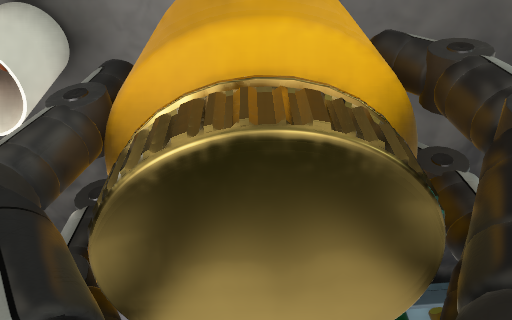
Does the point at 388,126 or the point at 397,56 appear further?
the point at 397,56

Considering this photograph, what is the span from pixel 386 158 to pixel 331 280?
1.35 inches

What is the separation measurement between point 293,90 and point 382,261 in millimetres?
41

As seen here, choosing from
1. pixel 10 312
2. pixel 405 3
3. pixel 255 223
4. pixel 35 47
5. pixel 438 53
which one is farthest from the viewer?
pixel 405 3

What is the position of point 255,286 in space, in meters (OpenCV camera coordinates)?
(0.000, 0.028, 0.085)

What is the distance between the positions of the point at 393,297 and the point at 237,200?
4.8 centimetres

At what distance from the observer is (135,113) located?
0.090m

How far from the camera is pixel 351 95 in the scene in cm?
7.8

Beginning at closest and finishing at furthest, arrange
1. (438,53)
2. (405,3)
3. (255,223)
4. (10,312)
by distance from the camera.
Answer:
1. (10,312)
2. (255,223)
3. (438,53)
4. (405,3)

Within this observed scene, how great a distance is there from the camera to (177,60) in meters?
0.085

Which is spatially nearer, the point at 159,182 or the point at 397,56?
the point at 159,182

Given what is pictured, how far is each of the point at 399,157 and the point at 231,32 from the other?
0.145 ft

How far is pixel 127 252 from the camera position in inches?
3.04

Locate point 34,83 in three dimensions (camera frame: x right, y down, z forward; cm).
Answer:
(-14.3, -4.9, 24.4)

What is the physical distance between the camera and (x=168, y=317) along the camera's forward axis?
92 millimetres

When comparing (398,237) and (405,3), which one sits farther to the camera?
(405,3)

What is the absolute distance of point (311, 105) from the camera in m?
0.066

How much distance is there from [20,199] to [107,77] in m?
0.052

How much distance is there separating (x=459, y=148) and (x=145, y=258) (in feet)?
1.204

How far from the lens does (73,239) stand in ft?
0.360

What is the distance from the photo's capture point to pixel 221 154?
63 millimetres

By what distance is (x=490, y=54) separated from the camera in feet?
0.311

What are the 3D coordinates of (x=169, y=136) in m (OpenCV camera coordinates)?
(-0.015, -0.004, 0.068)
